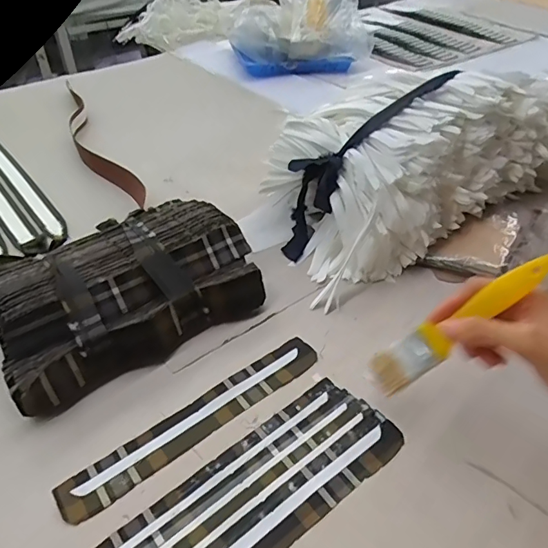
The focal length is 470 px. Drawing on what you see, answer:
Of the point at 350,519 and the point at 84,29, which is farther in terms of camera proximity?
the point at 84,29

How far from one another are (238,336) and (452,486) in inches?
9.75

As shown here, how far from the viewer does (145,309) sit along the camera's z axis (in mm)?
484

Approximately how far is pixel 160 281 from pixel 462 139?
405 mm

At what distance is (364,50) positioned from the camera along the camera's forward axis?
1171 mm

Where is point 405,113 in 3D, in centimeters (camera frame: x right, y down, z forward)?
(16.6, -20.1, 58.6)

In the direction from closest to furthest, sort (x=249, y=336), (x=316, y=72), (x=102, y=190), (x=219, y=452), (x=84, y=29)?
(x=219, y=452)
(x=249, y=336)
(x=102, y=190)
(x=316, y=72)
(x=84, y=29)

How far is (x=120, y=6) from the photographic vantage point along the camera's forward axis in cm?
233.8

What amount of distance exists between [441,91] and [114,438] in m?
0.56

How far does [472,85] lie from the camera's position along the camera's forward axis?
1.940ft

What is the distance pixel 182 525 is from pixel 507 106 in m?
0.59

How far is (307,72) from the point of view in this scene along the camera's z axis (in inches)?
44.79

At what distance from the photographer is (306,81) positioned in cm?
113.5

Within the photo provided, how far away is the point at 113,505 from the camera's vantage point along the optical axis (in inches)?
14.73

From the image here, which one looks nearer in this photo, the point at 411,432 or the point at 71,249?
the point at 411,432

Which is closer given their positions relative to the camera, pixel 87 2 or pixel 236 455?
pixel 236 455

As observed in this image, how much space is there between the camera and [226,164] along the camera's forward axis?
80.2 cm

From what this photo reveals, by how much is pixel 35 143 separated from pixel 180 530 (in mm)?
751

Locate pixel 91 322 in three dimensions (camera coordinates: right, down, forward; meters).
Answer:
(-0.178, 0.047, 0.453)

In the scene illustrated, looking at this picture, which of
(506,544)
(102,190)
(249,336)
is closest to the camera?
(506,544)

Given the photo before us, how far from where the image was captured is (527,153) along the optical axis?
607 mm

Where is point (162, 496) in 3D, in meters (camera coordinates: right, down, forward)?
(-0.090, 0.180, 0.378)

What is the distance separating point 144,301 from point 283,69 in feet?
2.71
